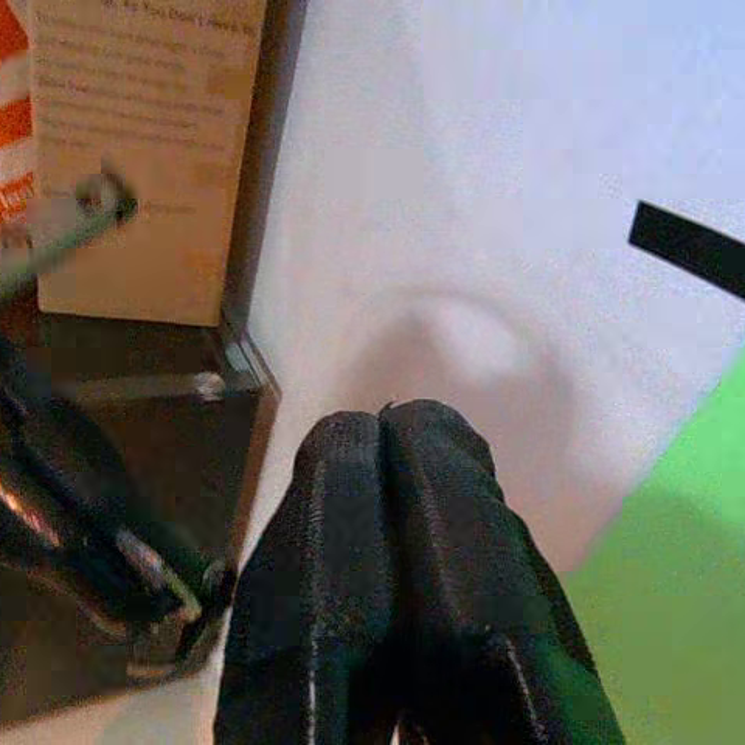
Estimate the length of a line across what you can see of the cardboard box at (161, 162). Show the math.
True size ≈ 17.0 cm
Edge pixels: (38, 162), (239, 162)
Size in the image = 239 - 38 = 201 px
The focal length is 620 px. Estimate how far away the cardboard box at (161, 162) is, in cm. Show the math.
Distance from the camera = focal length * true size / size in the image = 620 * 17.0 / 201 = 52.4 cm
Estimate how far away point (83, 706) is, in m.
0.829
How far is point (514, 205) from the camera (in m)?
0.319
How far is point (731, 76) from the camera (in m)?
0.220
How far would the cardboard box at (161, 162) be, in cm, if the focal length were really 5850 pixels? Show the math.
Distance from the camera = focal length * true size / size in the image = 5850 * 17.0 / 201 = 494.8 cm
